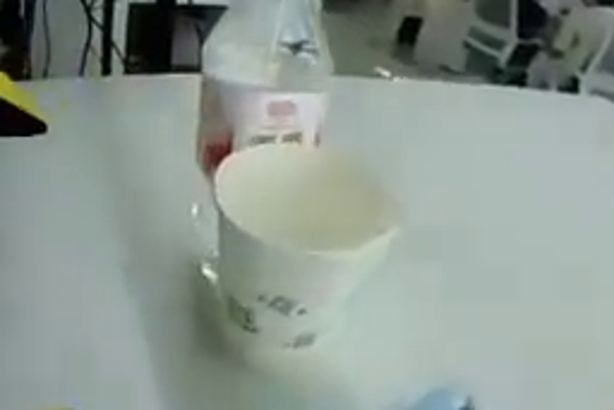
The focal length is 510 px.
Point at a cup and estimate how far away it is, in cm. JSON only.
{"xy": [305, 221], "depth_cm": 18.7}
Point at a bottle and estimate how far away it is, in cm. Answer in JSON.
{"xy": [269, 68], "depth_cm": 21.1}
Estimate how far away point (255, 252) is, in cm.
17.3
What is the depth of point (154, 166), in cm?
37.6
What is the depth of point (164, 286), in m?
0.262
